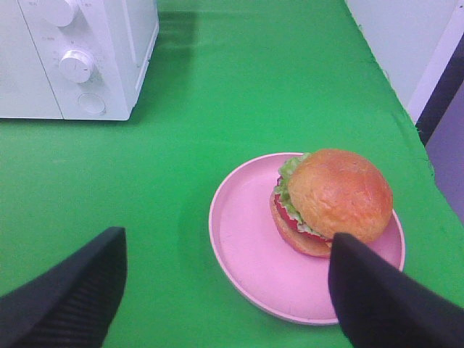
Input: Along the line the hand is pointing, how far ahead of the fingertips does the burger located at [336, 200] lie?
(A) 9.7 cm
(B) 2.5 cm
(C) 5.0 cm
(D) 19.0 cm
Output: (D) 19.0 cm
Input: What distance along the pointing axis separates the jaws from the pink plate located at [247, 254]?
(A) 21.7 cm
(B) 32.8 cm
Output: (A) 21.7 cm
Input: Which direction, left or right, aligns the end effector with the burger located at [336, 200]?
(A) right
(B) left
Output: (A) right
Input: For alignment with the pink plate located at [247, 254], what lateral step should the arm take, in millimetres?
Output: right 20 mm
